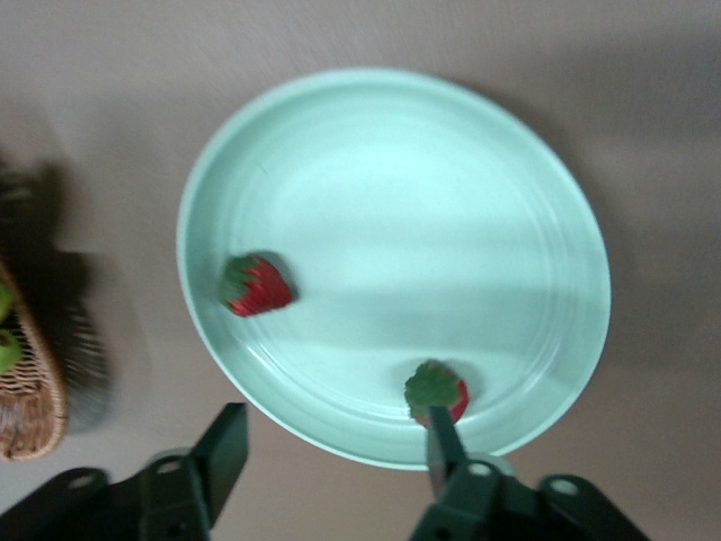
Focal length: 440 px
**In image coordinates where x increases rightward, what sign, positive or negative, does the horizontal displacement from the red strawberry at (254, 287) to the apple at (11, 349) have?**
Negative

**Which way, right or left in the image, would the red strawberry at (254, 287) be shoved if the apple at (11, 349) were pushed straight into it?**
Right

